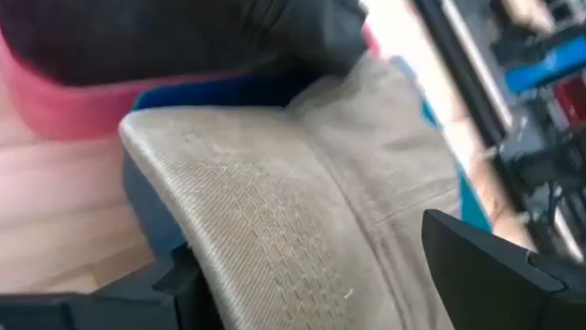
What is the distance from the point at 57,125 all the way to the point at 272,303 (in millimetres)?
152

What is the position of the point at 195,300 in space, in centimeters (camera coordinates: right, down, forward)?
(-1.8, 2.6, 6.6)

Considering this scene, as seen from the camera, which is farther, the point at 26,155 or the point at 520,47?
the point at 520,47

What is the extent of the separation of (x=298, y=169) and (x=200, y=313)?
0.210ft

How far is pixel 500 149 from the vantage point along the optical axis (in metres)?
0.51

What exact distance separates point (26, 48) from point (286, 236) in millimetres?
183

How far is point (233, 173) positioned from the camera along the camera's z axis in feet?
0.33

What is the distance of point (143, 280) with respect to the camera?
6.5 centimetres

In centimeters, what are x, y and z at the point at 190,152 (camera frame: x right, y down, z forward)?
(-2.8, -0.3, 9.7)

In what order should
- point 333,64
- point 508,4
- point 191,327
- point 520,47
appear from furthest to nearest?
1. point 520,47
2. point 508,4
3. point 333,64
4. point 191,327

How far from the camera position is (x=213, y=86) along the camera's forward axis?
17.3cm

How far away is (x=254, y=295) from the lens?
0.08m

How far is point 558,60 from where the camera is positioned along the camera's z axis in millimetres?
3327

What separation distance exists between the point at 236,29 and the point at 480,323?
0.465ft

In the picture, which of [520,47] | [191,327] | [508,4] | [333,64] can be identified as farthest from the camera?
[520,47]

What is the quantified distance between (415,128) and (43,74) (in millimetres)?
196

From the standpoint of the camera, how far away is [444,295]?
91mm

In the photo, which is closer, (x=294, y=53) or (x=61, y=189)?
(x=294, y=53)

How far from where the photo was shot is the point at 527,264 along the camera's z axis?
0.215 ft

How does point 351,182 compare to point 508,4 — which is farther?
point 508,4

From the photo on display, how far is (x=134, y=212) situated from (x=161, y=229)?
26mm

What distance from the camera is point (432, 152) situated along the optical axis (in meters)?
0.17

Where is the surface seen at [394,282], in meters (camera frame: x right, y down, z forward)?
(0.037, 0.043, 0.124)
